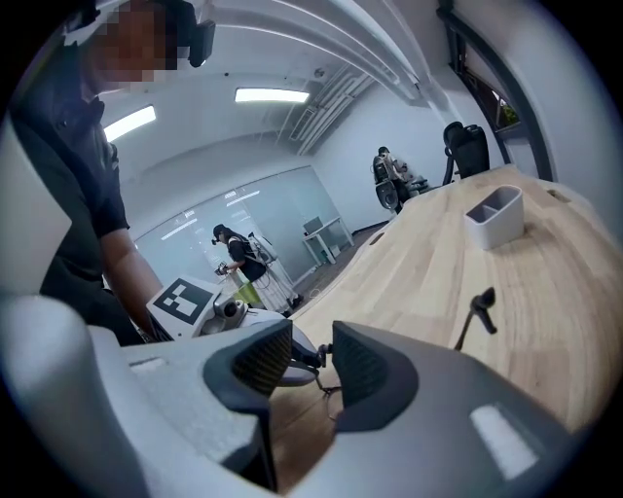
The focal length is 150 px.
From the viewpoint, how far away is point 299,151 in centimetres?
363.2

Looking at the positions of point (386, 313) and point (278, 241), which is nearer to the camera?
point (386, 313)

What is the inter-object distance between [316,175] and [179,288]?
4.404 meters

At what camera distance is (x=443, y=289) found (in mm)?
203

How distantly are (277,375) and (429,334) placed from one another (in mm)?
207

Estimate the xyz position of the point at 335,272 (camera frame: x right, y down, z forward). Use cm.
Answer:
(41.4, 47.1, 265.7)

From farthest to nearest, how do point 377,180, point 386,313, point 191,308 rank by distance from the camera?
point 377,180, point 386,313, point 191,308

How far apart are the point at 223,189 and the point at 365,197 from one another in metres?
3.291

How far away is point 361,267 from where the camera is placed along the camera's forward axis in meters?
0.475

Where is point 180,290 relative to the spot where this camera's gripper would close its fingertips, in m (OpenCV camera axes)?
(-0.146, -0.003, 0.026)

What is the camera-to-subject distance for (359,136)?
2.828 meters

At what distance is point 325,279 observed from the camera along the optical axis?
262.2 cm

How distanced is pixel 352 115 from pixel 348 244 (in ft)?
10.425

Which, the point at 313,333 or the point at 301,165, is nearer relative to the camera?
the point at 313,333

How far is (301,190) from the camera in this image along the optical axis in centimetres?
363.7

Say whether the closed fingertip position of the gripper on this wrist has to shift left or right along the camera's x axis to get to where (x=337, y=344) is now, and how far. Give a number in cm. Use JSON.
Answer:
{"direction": "right", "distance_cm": 2.4}

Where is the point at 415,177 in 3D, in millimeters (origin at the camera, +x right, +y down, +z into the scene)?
(2070, -1415, 2454)

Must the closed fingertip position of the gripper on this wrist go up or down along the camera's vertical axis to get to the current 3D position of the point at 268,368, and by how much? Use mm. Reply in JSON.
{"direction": "down", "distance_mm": 18}

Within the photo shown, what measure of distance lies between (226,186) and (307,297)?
2.733m

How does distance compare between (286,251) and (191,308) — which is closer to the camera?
(191,308)

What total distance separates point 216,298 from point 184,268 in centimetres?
295.3

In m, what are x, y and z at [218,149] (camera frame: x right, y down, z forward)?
(-2.132, -2.221, 2.616)

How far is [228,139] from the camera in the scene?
2673 millimetres

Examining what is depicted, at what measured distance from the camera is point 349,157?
10.647 ft

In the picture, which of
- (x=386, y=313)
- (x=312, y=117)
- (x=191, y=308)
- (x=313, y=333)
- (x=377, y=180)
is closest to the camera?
(x=191, y=308)

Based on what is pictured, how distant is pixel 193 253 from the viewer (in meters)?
2.242

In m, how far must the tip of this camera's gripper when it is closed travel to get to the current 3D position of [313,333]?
0.247
